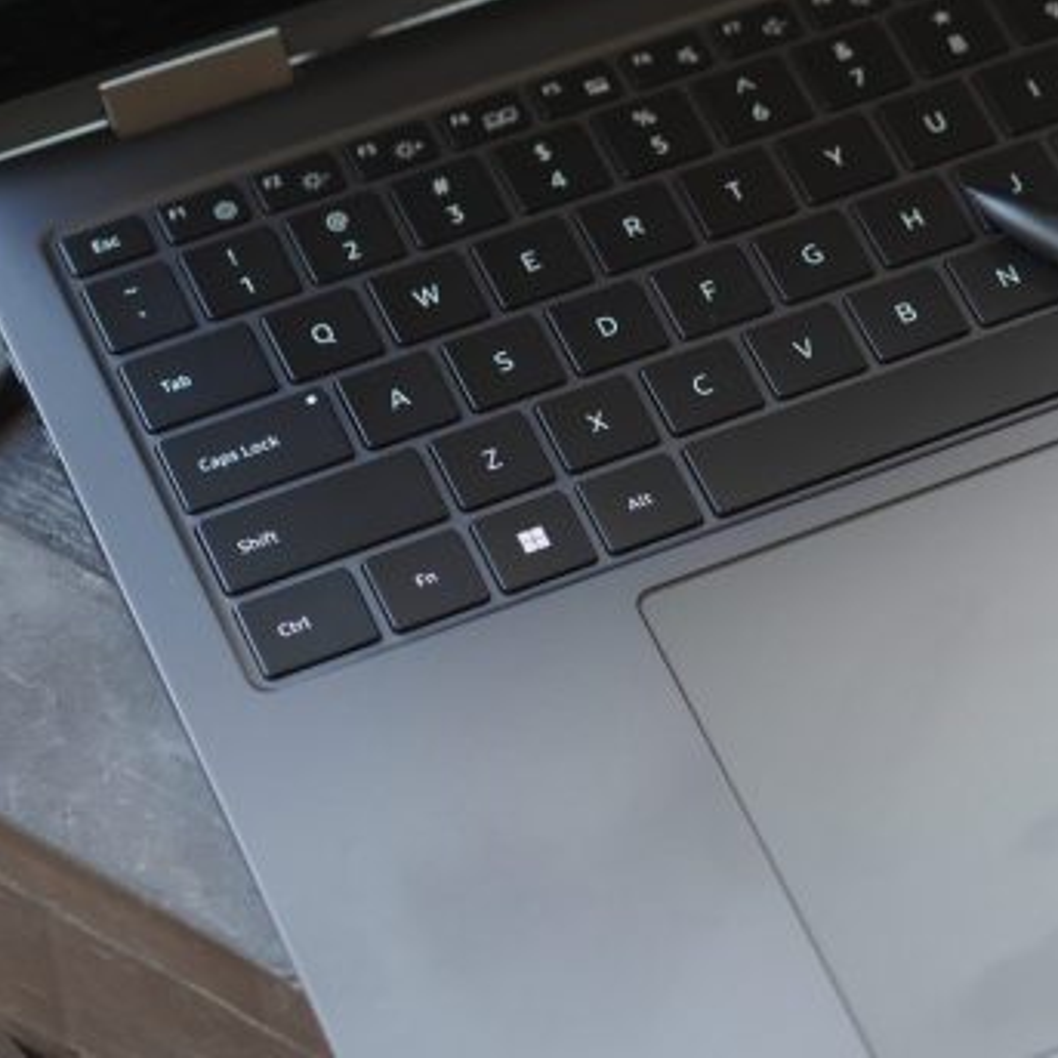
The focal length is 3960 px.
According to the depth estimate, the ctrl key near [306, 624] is 656 mm from the camera.
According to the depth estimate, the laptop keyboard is 718 mm from the camera.
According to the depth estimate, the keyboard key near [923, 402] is 682 mm from the camera.
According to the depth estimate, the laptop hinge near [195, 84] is 699 mm from the camera.
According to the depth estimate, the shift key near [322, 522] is 666 mm from the camera.
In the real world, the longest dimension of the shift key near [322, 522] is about 39 mm.
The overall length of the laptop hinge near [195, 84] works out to 33 mm.
